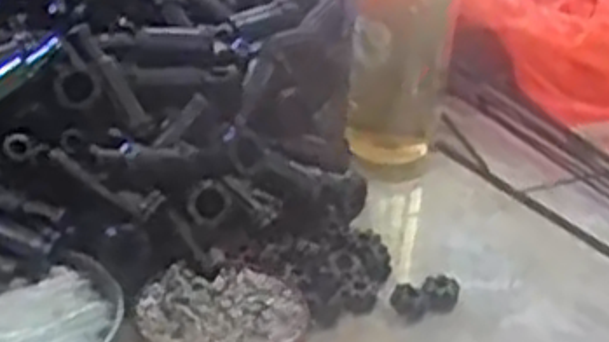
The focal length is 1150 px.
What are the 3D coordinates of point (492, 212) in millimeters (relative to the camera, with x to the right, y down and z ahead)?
(109, 24, 664)

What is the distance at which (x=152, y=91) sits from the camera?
2.064 feet

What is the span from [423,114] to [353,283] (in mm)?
158

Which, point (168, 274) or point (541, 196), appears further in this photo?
point (541, 196)

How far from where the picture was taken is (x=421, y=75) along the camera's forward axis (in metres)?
0.678

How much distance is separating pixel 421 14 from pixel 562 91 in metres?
0.151

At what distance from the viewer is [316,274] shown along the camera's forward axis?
1.909ft

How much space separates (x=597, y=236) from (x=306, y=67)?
7.78 inches

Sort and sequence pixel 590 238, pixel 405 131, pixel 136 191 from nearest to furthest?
pixel 136 191 → pixel 590 238 → pixel 405 131

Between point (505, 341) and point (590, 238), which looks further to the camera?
point (590, 238)

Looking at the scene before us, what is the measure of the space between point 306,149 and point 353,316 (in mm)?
126

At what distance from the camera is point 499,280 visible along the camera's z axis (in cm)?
60.9

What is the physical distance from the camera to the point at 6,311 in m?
0.528

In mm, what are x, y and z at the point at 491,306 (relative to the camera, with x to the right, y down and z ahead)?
(96, 70, 592)

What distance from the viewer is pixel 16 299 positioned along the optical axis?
1.757ft

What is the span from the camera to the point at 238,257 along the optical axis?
1.933 feet

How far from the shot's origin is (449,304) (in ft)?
1.910

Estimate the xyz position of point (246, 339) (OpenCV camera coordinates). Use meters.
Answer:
(-0.027, 0.079, 0.539)

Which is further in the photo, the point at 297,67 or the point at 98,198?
the point at 297,67

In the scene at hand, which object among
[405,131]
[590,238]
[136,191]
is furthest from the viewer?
[405,131]

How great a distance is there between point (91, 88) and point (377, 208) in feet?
0.598

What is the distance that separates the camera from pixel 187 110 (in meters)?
0.625

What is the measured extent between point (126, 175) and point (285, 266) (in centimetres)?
9.2
